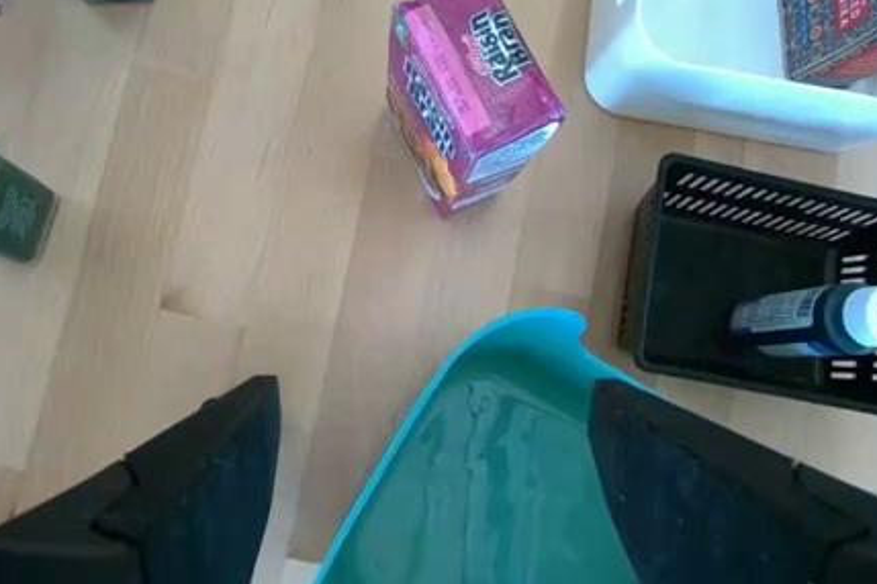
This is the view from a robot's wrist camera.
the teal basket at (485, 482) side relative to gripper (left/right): Right
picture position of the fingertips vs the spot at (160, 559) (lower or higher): Higher
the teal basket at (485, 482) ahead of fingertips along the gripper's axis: 0.204 meters
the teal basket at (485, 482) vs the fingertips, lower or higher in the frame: Lower
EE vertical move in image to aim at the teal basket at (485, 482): Down
